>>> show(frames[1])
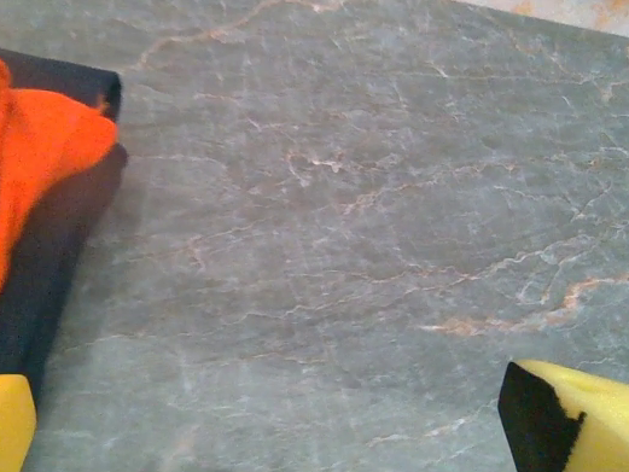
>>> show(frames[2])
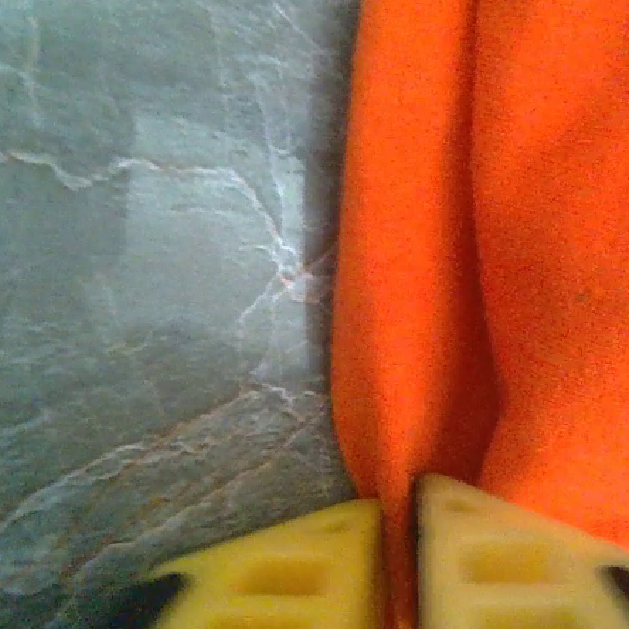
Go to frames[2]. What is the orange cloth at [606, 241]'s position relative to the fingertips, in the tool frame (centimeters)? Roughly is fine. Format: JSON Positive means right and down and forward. {"right_cm": 3, "down_cm": -4, "forward_cm": 1}
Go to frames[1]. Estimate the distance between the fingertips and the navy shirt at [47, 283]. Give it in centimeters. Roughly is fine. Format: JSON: {"result_cm": 14}
